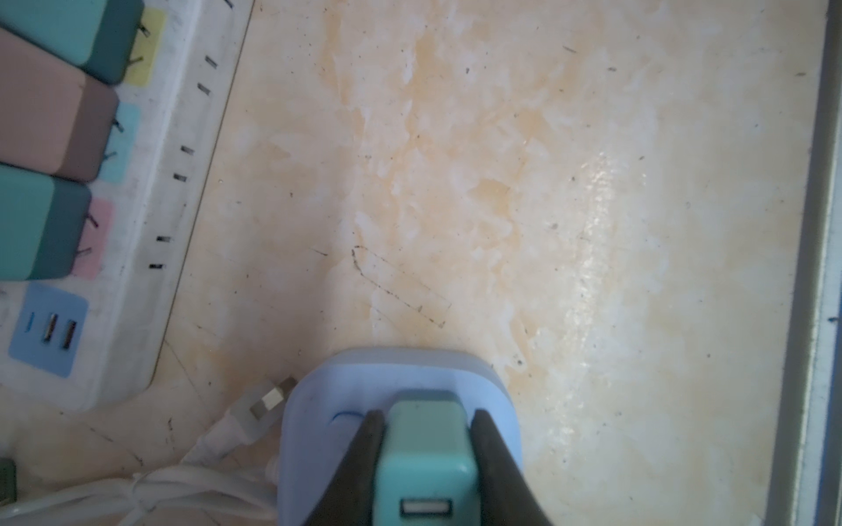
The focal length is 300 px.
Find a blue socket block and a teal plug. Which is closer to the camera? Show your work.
Blue socket block: at (127, 119), depth ≈ 13.2 cm
Teal plug: at (428, 472), depth ≈ 6.8 cm
Comparison: 6.8 < 13.2
Closer: teal plug
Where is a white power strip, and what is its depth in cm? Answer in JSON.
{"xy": [121, 302], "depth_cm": 13.2}
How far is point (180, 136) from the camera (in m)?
0.139
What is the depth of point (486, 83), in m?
0.148
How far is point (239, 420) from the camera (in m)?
0.142
